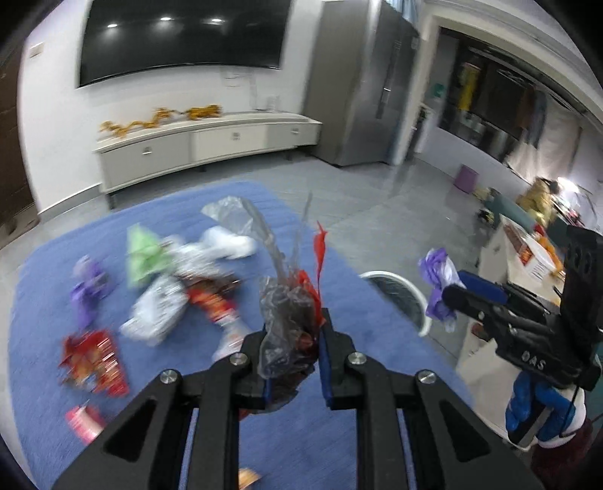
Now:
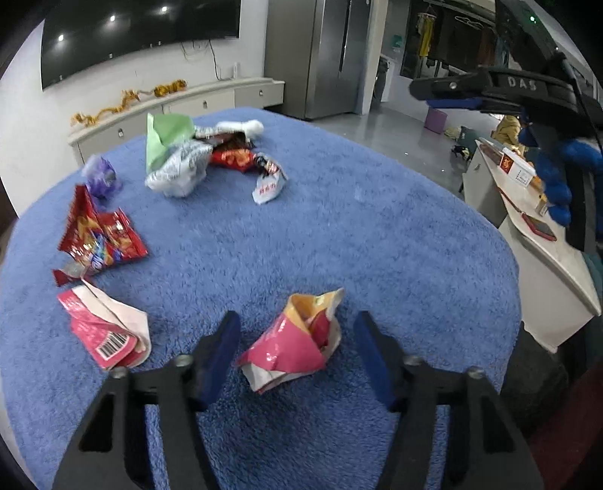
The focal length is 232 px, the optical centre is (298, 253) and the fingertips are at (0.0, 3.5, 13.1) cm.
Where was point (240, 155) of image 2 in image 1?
[213, 305]
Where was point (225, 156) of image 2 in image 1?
[199, 301]
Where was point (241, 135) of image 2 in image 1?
[217, 280]
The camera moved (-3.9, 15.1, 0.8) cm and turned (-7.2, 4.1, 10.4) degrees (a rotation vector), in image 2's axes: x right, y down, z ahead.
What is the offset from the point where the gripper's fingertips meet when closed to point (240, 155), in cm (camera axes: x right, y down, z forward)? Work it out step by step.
Same point in image 1: (213, 305)
Lens distortion: too large to triangulate
Depth ≈ 22.9 cm
Right of the camera ≈ -6.2 cm
Down from the camera ≈ -10.6 cm
From the fingertips = (right, down, depth) - fingertips = (-6.2, -10.6, 22.9) - (0.0, 3.5, 13.1) = (-6.2, -14.1, 9.8) cm
Would the fingertips close on that exact spot? no
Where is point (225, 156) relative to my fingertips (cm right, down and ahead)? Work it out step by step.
Same point in image 1: (199, 301)
Lens distortion: too large to triangulate
Depth ≈ 23.2 cm
Right of the camera ≈ -8.1 cm
Down from the camera ≈ -10.9 cm
From the fingertips = (right, down, depth) - fingertips = (-8.1, -10.9, 23.2) - (0.0, 3.5, 13.1) = (-8.1, -14.4, 10.1) cm
Would the fingertips close on that exact spot? no
